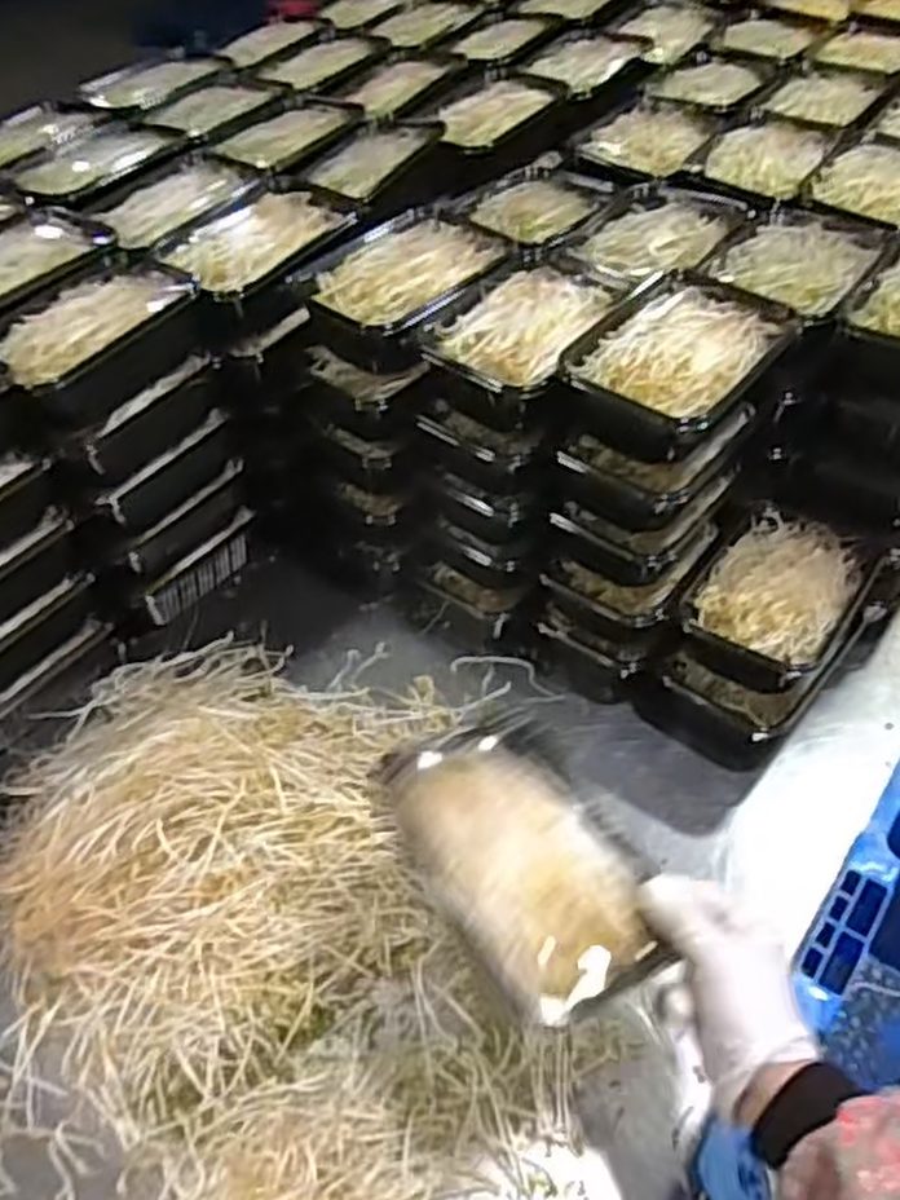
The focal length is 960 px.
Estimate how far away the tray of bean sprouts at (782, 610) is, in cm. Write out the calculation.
Edge pixels: (823, 524), (725, 678)
Actual span ~ 15.8 cm
Apparent span = sqrt((823 - 725)**2 + (678 - 524)**2) = 183 px
Depth = focal length * actual span / apparent span = 960 * 15.8 / 183 = 82.9 cm
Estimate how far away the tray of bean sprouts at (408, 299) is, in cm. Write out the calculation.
Edge pixels: (459, 220), (336, 354)
Actual span ~ 16.0 cm
Apparent span = sqrt((459 - 336)**2 + (354 - 220)**2) = 182 px
Depth = focal length * actual span / apparent span = 960 * 16.0 / 182 = 84.4 cm
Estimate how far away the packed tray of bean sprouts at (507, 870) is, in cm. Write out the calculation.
Edge pixels: (428, 741), (624, 990)
Actual span ~ 18.2 cm
Apparent span = sqrt((624 - 428)**2 + (990 - 741)**2) = 317 px
Depth = focal length * actual span / apparent span = 960 * 18.2 / 317 = 55.1 cm
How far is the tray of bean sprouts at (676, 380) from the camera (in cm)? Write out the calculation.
Edge pixels: (589, 435), (744, 292)
Actual span ~ 16.4 cm
Apparent span = sqrt((744 - 589)**2 + (435 - 292)**2) = 211 px
Depth = focal length * actual span / apparent span = 960 * 16.4 / 211 = 74.6 cm
